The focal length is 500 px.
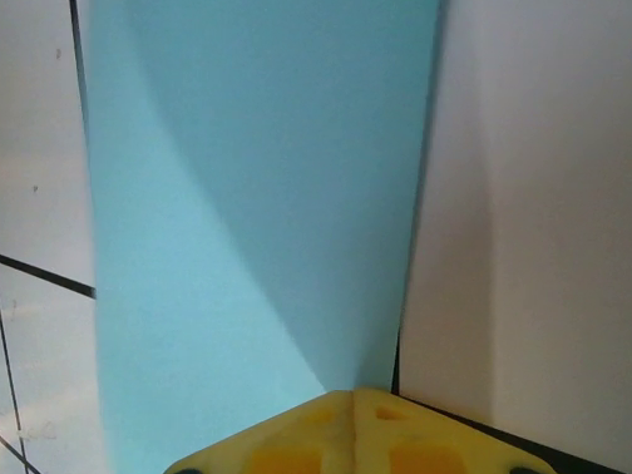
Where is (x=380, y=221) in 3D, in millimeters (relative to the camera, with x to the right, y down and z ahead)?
(11, -3, 84)

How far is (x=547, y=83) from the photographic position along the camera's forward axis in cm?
6.3

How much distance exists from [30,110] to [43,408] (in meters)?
0.12

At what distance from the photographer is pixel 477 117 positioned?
0.230 feet

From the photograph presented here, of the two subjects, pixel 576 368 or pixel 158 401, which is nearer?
pixel 576 368

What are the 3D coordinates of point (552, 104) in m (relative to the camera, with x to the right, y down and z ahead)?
(0.031, -0.017, 0.063)

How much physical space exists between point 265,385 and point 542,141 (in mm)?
79

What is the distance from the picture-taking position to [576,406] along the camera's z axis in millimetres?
68

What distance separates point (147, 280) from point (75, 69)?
0.06 metres

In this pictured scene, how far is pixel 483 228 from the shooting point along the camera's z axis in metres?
0.07

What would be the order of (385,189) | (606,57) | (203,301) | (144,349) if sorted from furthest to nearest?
1. (144,349)
2. (203,301)
3. (385,189)
4. (606,57)

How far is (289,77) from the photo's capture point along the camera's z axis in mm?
91

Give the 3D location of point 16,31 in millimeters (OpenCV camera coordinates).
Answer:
(-95, -65, 160)

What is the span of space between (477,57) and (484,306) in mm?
37

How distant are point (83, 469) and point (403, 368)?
0.534 ft

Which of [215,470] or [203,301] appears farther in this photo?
[203,301]

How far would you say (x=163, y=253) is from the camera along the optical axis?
129 mm

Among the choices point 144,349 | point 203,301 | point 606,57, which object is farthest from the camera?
point 144,349

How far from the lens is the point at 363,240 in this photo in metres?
0.09

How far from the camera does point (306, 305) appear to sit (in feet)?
0.33

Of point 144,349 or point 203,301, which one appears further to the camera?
point 144,349

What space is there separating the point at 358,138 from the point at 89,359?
134 millimetres

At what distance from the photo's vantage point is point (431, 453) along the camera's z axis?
0.230 ft
